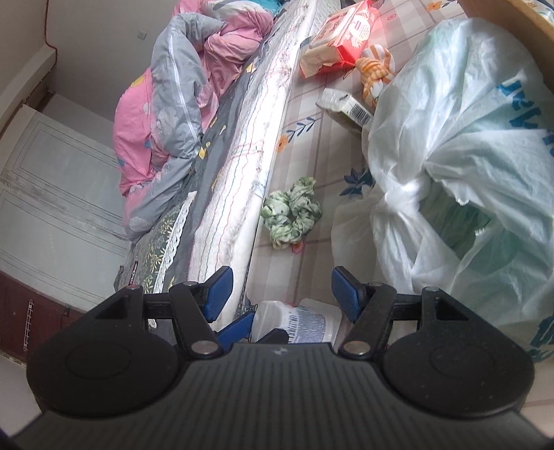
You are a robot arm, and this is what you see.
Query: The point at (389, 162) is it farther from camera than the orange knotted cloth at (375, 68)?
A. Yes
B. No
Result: B.
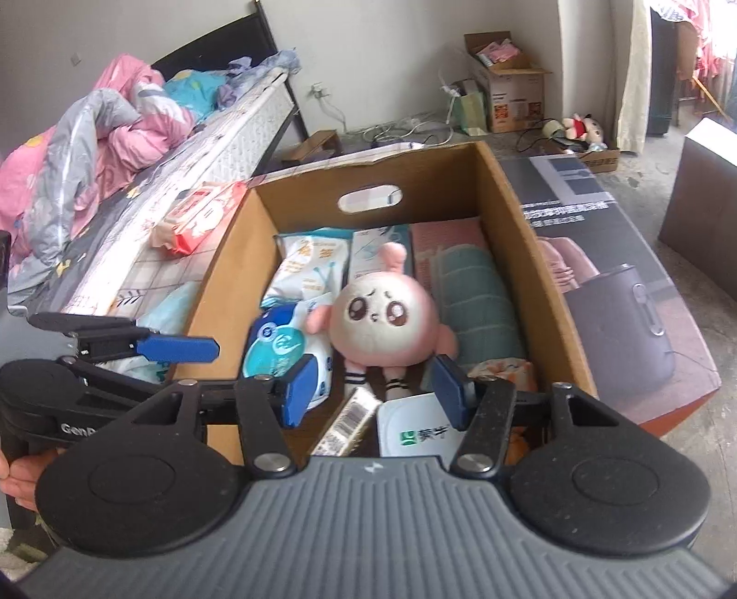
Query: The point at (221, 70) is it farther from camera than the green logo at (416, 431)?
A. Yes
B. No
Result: A.
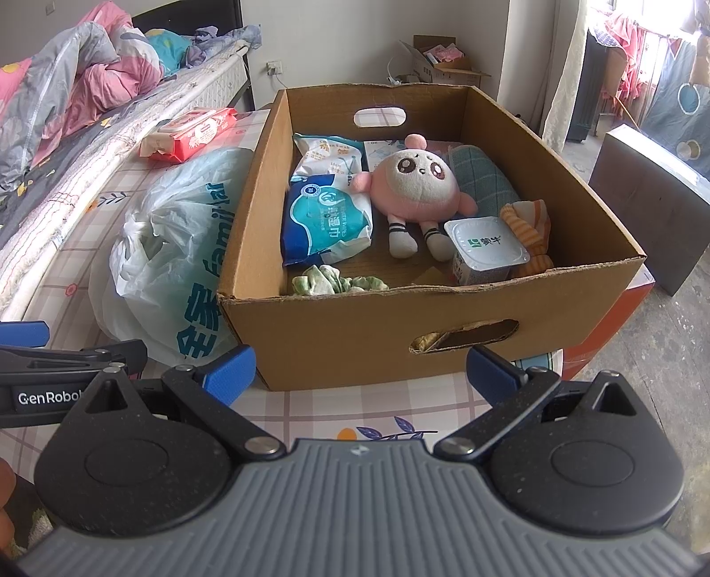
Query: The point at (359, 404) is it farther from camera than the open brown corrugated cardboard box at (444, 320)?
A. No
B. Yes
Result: B.
